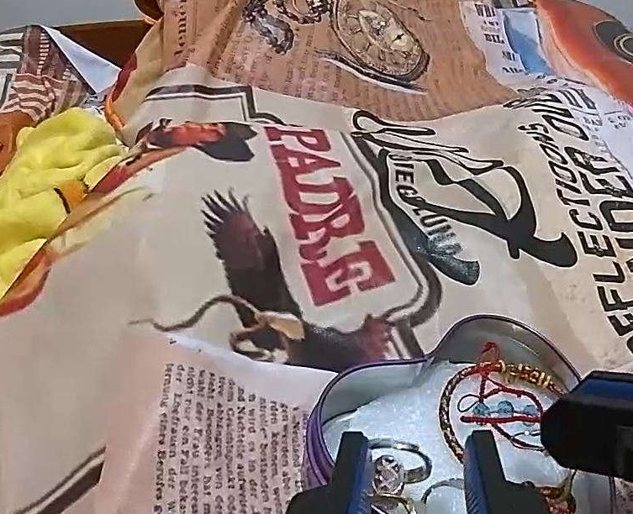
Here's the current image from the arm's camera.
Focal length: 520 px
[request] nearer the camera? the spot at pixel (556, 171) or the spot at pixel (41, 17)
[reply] the spot at pixel (556, 171)
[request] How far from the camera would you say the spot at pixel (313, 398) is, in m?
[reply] 0.183 m
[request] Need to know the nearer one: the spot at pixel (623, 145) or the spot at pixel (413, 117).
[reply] the spot at pixel (623, 145)
